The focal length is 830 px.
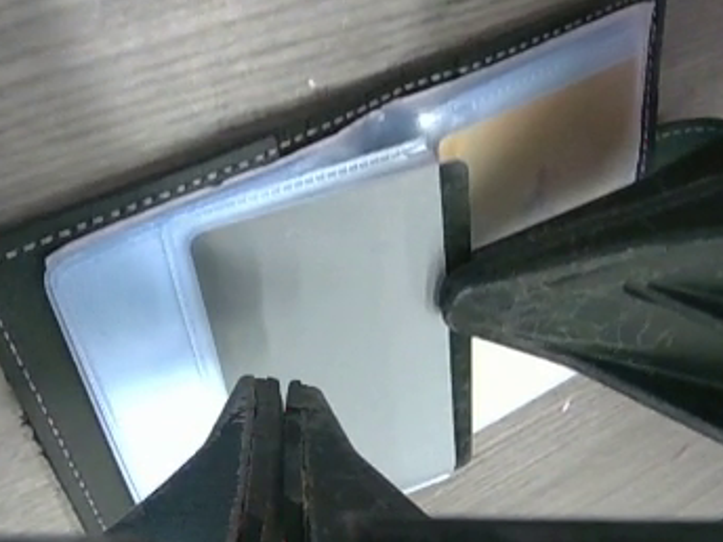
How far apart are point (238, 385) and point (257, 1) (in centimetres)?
6.4

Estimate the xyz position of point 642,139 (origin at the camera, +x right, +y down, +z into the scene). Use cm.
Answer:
(6.7, -3.1, 20.3)

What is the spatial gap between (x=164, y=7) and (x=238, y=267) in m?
0.048

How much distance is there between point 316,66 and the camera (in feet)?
0.495

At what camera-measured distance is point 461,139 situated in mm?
168

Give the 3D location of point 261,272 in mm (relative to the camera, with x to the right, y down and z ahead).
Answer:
(-19, 0, 155)

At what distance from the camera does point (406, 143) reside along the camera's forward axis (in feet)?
0.528

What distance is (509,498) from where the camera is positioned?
0.263 metres

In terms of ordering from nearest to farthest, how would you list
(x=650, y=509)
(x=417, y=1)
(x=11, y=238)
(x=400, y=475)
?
(x=11, y=238) → (x=417, y=1) → (x=400, y=475) → (x=650, y=509)

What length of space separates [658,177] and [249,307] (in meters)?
0.081

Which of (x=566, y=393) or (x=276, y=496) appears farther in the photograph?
(x=566, y=393)

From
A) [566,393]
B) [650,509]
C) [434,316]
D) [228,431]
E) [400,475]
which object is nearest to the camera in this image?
[228,431]

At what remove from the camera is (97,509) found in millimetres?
164

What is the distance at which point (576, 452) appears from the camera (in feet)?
0.895

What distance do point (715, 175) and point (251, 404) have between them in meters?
0.092

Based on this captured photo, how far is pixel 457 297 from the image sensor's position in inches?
6.47

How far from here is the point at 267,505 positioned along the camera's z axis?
87 mm

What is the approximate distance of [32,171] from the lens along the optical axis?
12.9 centimetres

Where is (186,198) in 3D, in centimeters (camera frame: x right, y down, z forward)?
(-3.1, -1.3, 14.3)

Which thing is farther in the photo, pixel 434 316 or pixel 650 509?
pixel 650 509

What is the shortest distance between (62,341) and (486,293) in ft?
0.261

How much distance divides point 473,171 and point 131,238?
7.3 centimetres

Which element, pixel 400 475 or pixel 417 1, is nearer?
pixel 417 1
